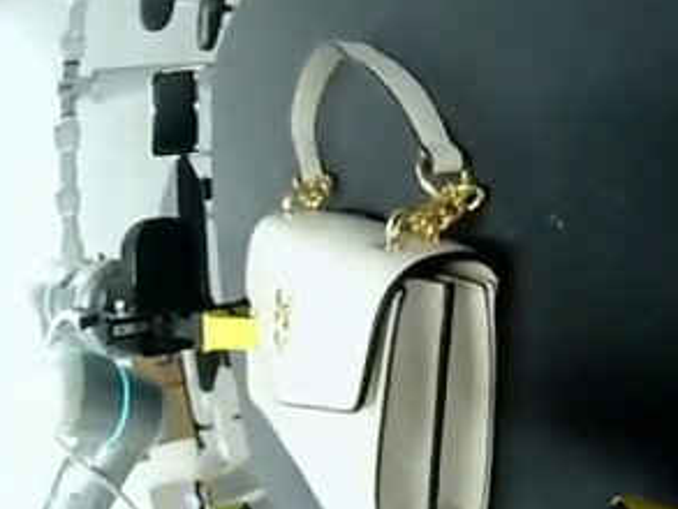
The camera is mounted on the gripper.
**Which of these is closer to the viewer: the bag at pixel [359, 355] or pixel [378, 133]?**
bag at pixel [359, 355]

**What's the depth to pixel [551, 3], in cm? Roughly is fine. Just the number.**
14

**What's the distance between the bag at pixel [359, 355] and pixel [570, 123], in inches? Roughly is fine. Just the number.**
4

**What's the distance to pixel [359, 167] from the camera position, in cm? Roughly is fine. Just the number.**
28

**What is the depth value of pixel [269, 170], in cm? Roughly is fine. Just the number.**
45

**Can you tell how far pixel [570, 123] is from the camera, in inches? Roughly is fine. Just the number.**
6

